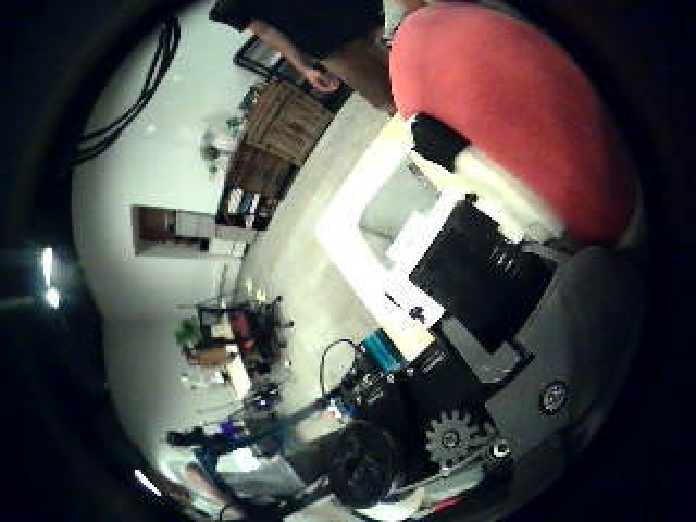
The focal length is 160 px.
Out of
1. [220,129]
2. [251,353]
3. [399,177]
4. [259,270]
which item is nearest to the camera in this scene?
[399,177]

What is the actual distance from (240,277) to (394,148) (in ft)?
12.730

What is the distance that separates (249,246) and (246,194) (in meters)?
1.358

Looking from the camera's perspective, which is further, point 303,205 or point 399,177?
point 303,205

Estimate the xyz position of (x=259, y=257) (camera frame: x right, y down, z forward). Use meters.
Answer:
(-1.476, 0.025, 2.584)

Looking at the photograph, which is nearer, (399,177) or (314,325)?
(399,177)

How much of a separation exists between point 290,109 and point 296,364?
3.050 metres

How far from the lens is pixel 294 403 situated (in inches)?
74.27

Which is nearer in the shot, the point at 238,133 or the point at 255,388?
the point at 238,133

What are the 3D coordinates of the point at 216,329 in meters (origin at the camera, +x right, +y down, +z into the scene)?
(-1.860, 1.044, 1.814)

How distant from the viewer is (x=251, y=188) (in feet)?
5.889

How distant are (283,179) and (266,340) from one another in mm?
2374

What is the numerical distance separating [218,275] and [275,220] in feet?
6.167

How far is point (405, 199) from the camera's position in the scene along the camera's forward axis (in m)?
0.243

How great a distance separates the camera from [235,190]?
177.4 cm

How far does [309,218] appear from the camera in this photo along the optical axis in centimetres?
177.6

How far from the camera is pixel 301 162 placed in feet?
6.208

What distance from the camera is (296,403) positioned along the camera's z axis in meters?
1.855

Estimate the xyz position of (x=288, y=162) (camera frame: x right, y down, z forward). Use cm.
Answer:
(-76.0, -121.6, 186.9)

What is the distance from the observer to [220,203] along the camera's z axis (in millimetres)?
1807

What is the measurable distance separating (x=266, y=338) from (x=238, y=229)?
176.3 centimetres

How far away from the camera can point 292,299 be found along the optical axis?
1901 millimetres

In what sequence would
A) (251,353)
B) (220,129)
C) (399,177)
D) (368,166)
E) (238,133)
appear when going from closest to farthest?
1. (399,177)
2. (368,166)
3. (220,129)
4. (238,133)
5. (251,353)
